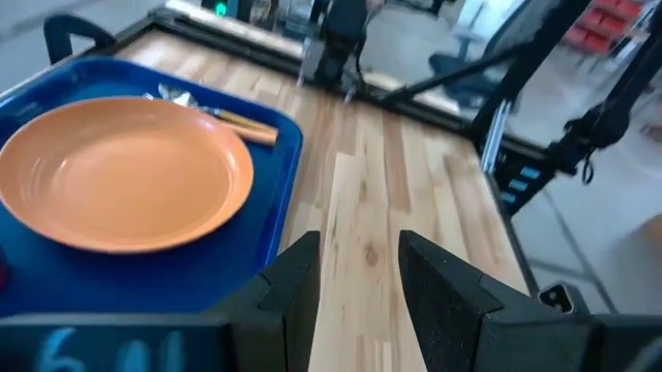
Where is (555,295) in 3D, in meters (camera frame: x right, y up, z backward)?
(0.301, -0.143, -0.448)

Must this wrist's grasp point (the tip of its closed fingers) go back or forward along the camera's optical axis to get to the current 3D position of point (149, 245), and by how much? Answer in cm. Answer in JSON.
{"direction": "forward", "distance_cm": 20.5}

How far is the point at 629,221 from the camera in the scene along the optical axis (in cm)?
275.4

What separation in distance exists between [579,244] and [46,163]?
2802 millimetres

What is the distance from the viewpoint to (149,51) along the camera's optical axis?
0.615 meters

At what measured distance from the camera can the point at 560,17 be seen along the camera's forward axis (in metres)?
0.595

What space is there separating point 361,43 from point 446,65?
1.805 meters

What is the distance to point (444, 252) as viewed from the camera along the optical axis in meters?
0.089

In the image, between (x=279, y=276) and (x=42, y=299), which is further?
(x=42, y=299)

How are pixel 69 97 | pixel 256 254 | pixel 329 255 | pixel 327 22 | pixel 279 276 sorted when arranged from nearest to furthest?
pixel 279 276
pixel 256 254
pixel 329 255
pixel 69 97
pixel 327 22

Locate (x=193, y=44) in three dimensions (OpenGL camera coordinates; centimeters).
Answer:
(-28.8, 29.8, -68.5)

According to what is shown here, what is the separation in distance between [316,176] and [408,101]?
36.4cm

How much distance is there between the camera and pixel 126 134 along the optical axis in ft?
1.444

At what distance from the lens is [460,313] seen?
67 mm

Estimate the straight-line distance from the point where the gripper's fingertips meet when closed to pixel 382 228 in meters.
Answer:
0.385

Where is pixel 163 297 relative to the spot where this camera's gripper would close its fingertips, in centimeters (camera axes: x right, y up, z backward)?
(-17.4, -8.5, -21.2)

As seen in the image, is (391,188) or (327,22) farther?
(327,22)

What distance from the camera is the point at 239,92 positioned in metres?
0.619

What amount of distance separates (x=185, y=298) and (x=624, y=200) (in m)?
3.880

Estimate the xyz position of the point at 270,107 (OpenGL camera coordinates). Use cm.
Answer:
(-10.7, 13.9, -57.0)

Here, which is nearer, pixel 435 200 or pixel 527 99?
pixel 435 200

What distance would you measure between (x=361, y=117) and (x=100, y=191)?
0.485 m

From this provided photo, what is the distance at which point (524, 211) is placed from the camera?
2.355 metres

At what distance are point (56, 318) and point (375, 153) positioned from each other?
604 millimetres

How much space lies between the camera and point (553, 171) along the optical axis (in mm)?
814

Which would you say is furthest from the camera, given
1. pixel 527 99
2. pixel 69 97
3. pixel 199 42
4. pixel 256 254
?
pixel 527 99

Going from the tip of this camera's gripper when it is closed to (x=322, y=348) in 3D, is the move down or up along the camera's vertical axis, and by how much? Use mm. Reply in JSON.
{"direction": "down", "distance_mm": 141}
